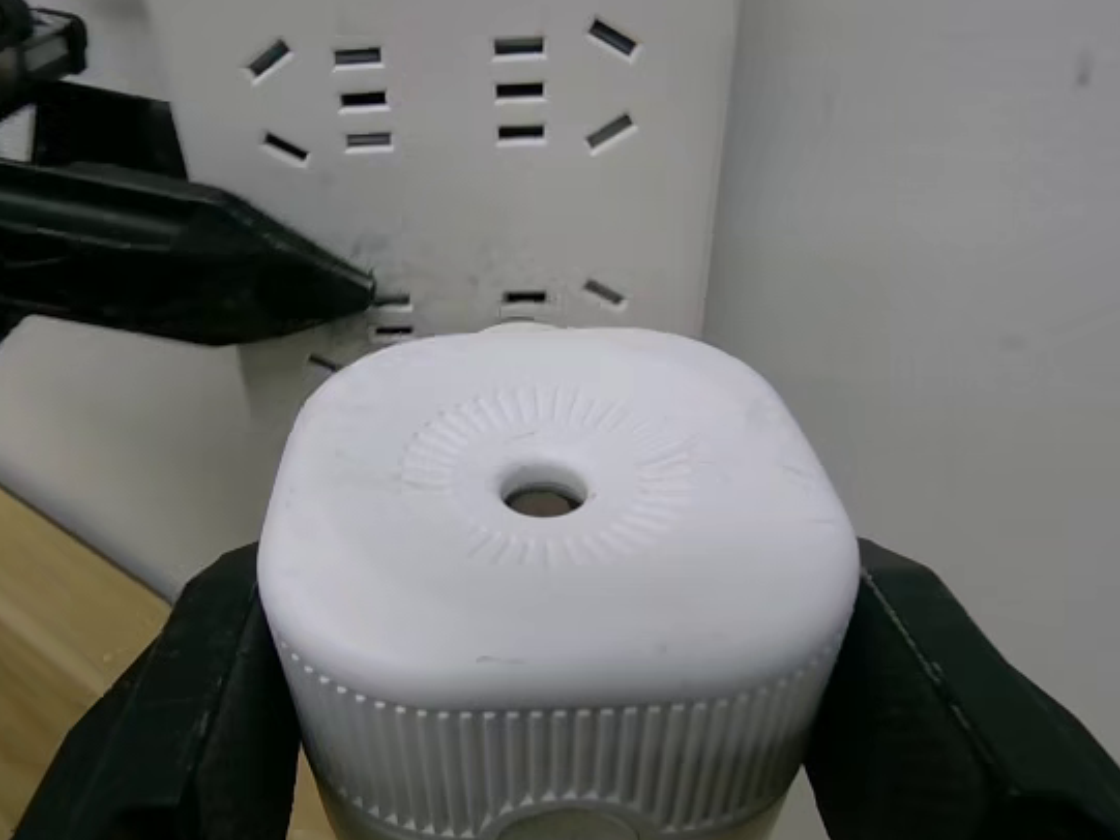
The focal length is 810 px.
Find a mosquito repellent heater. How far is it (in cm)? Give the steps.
Pixel: (562, 557)
Edges: (272, 624), (845, 624)
Span in the image = 845 - 272 = 573 px
Real span ≈ 5.0 cm
Depth = focal length · real span / span in the image = 810 · 5.0 / 573 = 7.1 cm
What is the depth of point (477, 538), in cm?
7.5
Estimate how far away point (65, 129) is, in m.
0.16
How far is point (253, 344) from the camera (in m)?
0.16
